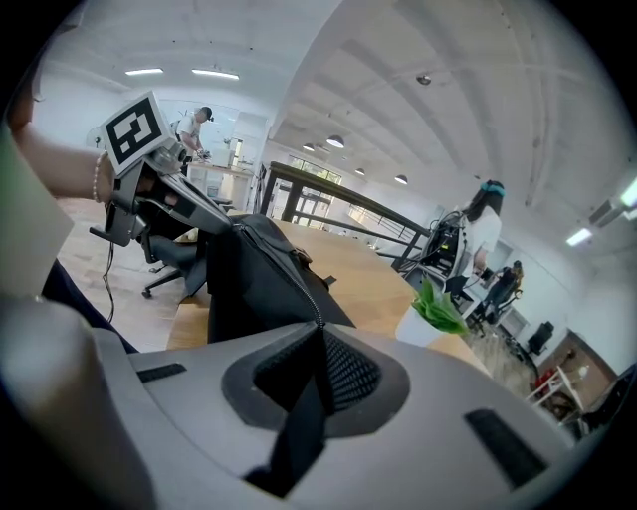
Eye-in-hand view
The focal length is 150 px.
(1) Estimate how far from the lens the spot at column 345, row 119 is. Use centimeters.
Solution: Roughly 355.3 centimeters from the viewpoint.
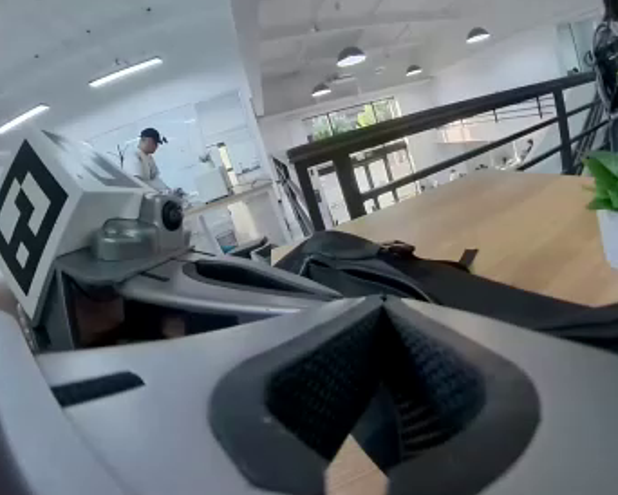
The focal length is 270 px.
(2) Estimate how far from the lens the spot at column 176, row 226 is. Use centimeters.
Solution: Roughly 16.7 centimeters from the viewpoint.
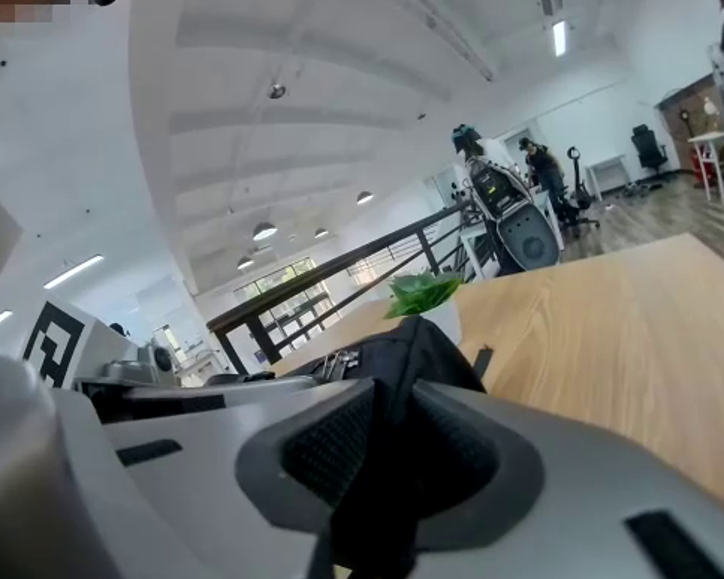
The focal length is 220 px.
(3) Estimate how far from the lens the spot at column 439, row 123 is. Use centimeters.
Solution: Roughly 438.1 centimeters from the viewpoint.
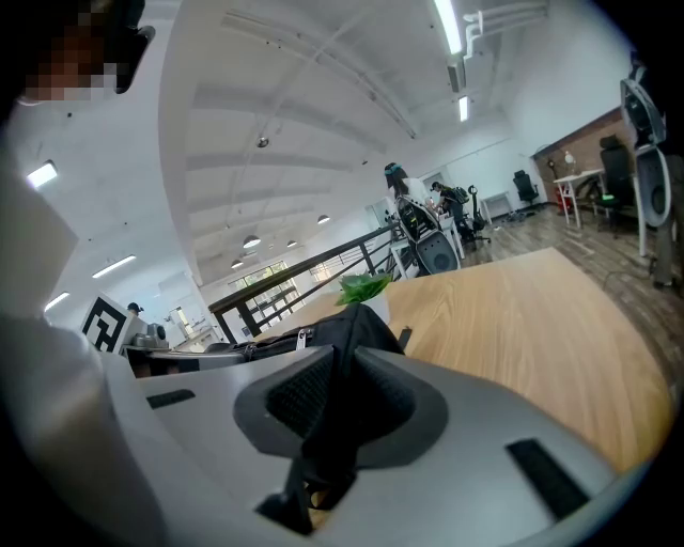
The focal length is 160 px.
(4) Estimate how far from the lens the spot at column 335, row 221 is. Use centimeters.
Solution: Roughly 586.8 centimeters from the viewpoint.
